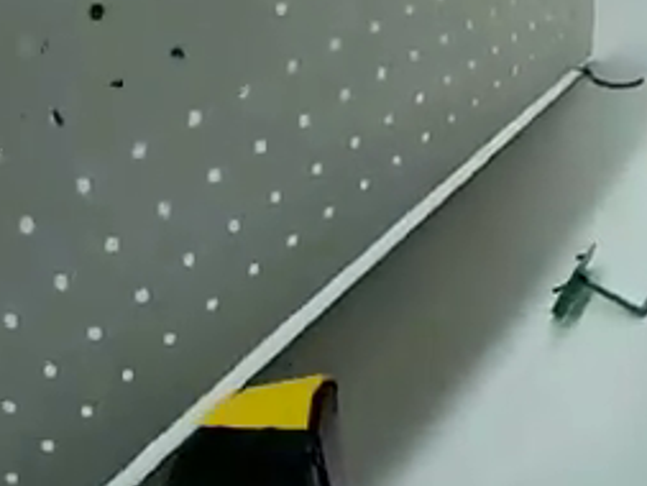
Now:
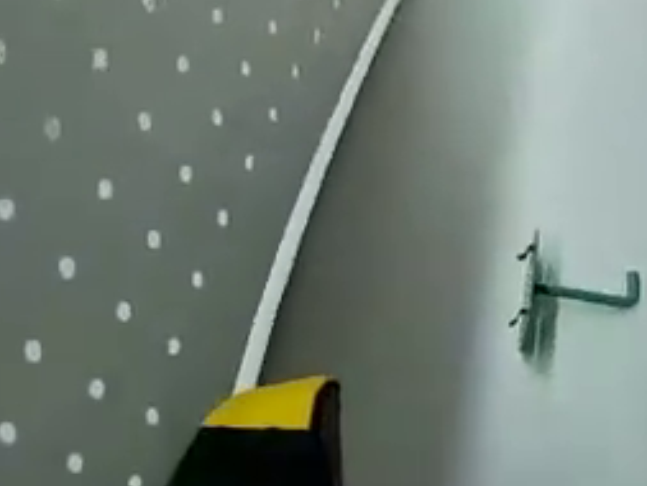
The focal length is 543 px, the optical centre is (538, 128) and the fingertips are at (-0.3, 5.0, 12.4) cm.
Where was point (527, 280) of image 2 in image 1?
[577, 267]
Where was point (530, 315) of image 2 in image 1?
[568, 293]
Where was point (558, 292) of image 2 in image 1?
[595, 287]
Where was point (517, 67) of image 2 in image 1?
[628, 159]
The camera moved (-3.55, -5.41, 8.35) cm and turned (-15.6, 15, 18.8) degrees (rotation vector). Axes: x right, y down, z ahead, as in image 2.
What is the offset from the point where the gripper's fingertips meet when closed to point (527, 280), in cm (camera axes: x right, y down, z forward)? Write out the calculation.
Same point in image 1: (577, 267)
Lens distortion: small
Without the rotation = (577, 267) rotated by (15.6, -15, -18.8) degrees = (454, 122)
Parallax in y = 122 - 280 = -158 px
Pixels from centre = 122 - 128 = -6 px
Depth = (focal length · move down - pixels from centre · move ahead) / parallax = (543 · (-5.41) - (-6) · 8.35) / (-158) = (-2937.63 - (-50.1)) / (-158) = -2887.53 / (-158) = 18.3 cm
Right of the camera ≈ -0.4 cm
Down from the camera ≈ 5.3 cm
Offset = (right, down, depth) - fingertips = (-0.4, 5.3, 18.3) - (-0.3, 5.0, 12.4) = (-0.1, 0.3, 5.9) cm
Between the fingers? no
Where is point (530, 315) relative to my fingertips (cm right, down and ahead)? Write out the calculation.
Same point in image 1: (568, 293)
Lens distortion: small
Without the rotation = (568, 293) rotated by (15.6, -15, -18.8) degrees = (454, 148)
Parallax in y = 148 - 315 = -167 px
Pixels from centre = 148 - 128 = 20 px
Depth = (focal length · move down - pixels from centre · move ahead) / parallax = (543 · (-5.41) - 20 · 8.35) / (-167) = (-2937.63 - 167) / (-167) = -3104.63 / (-167) = 18.6 cm
Right of the camera ≈ -0.3 cm
Down from the camera ≈ 6.7 cm
Offset = (right, down, depth) - fingertips = (-0.3, 6.7, 18.6) - (-0.3, 5.0, 12.4) = (0.0, 1.7, 6.2) cm
Between the fingers? no
